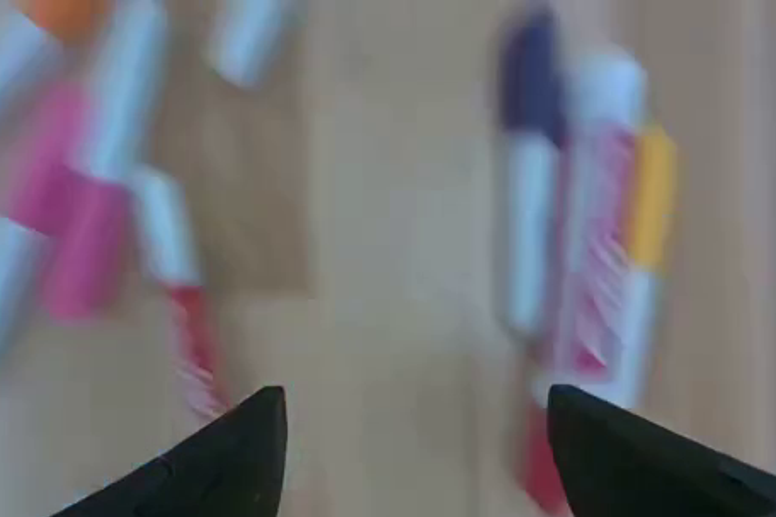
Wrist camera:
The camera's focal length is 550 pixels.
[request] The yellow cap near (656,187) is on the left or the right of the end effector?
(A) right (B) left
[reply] (A) right
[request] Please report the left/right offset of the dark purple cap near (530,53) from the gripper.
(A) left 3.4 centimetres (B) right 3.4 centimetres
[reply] (B) right 3.4 centimetres
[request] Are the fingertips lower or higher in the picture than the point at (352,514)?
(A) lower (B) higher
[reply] (B) higher
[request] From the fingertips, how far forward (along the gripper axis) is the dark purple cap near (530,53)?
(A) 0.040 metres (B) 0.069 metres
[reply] (B) 0.069 metres
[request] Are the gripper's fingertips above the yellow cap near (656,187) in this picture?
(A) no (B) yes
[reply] (A) no
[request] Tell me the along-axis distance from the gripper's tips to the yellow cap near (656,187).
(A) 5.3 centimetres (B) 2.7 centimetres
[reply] (A) 5.3 centimetres
